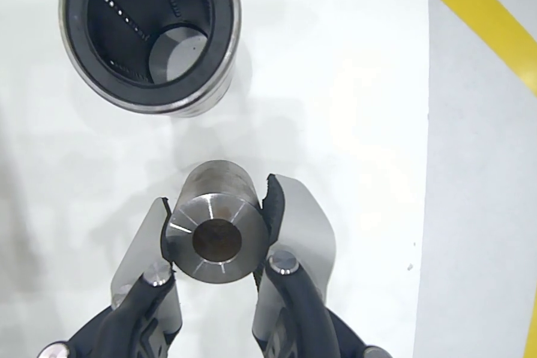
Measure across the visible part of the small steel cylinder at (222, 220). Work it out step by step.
Actual size ≈ 3.3 cm
Edges: (166, 238), (259, 209)
Apparent size = sqrt((259 - 166)^2 + (238 - 209)^2) = 97 px
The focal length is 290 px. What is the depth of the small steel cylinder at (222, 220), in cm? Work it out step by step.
Distance = focal length * actual size / apparent size = 290 * 3.3 / 97 = 9.9 cm
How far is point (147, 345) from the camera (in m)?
0.08
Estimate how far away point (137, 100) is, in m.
0.08
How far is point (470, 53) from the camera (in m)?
0.65
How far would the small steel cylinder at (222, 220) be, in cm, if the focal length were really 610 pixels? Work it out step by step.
Distance = focal length * actual size / apparent size = 610 * 3.3 / 97 = 20.8 cm
